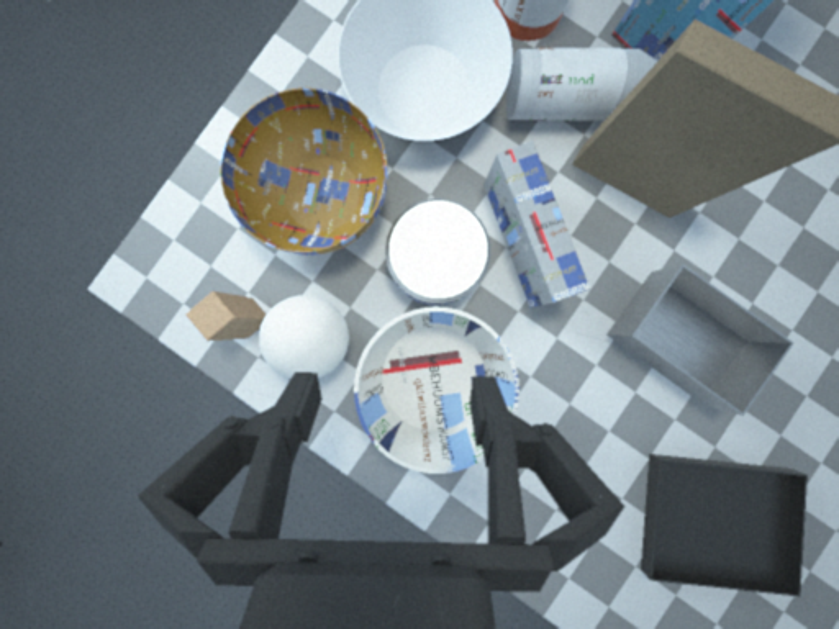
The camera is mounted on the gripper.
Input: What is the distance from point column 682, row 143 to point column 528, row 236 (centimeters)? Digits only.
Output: 11.5
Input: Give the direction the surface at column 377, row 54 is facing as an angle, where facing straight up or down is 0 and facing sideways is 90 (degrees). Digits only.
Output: 55
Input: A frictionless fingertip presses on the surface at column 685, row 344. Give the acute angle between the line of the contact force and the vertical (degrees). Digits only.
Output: 0
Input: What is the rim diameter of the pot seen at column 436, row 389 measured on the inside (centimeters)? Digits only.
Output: 11.2
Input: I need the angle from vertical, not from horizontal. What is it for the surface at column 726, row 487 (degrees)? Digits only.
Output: 90
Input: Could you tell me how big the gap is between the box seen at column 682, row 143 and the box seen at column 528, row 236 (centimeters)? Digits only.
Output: 5.3
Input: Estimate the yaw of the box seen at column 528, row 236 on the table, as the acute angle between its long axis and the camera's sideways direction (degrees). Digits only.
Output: 70
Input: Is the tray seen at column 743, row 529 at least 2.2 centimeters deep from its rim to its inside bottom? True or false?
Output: false
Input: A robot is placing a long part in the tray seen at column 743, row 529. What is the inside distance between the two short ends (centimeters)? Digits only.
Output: 12.1
